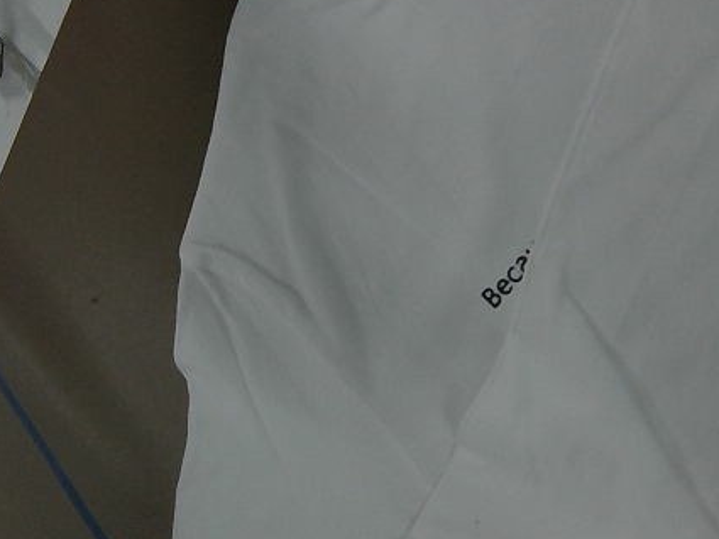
What distance is the surface at (83,446) from the camera at? Reply in plain English.
From the viewpoint of this photo, the surface at (83,446) is 49.1 cm away.

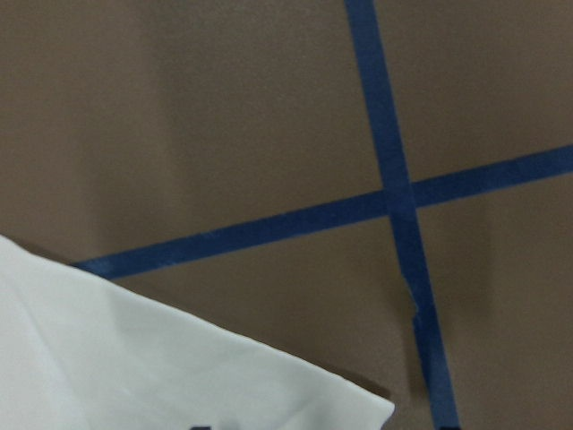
What distance is the surface at (166,130) from the camera at? Reply in plain English.
From the viewpoint of this photo, the surface at (166,130) is 16.0 cm away.

